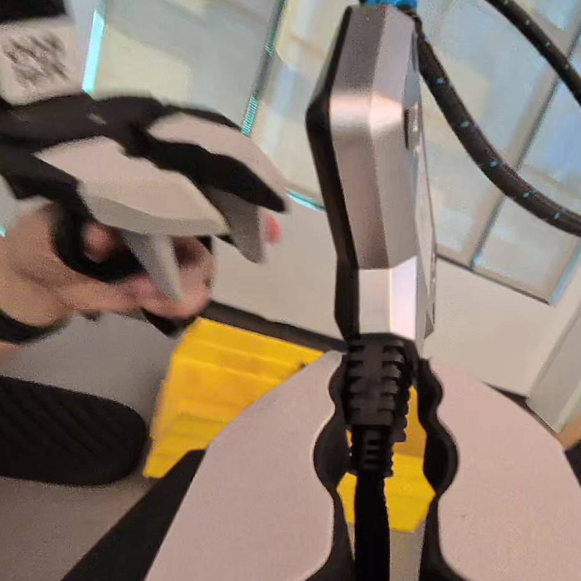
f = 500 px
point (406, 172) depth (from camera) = 0.11 meters
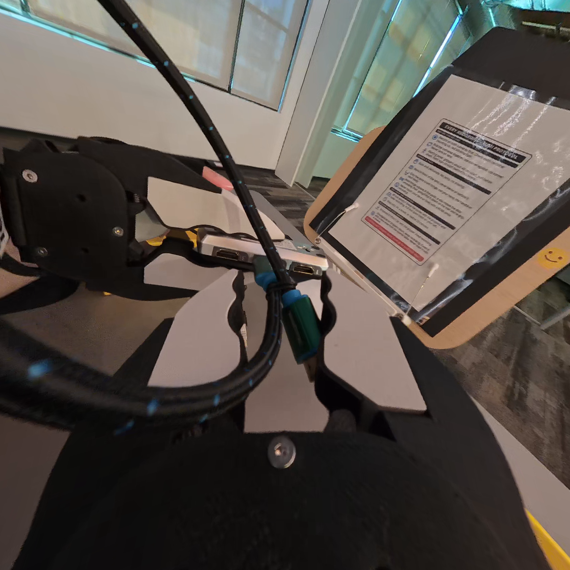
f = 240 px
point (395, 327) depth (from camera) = 0.09 meters
